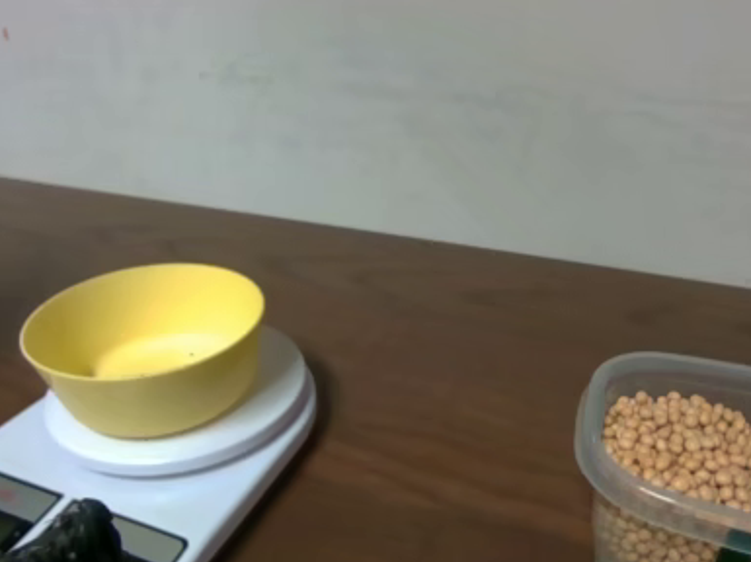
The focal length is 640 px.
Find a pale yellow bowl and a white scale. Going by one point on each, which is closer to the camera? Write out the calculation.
Pale yellow bowl: at (141, 342), depth ≈ 36.8 cm
White scale: at (180, 484), depth ≈ 30.7 cm
Depths: 30.7 < 36.8
Closer to the camera: white scale
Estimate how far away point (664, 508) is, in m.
0.242
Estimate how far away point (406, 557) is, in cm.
30.4
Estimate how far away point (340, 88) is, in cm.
58.8
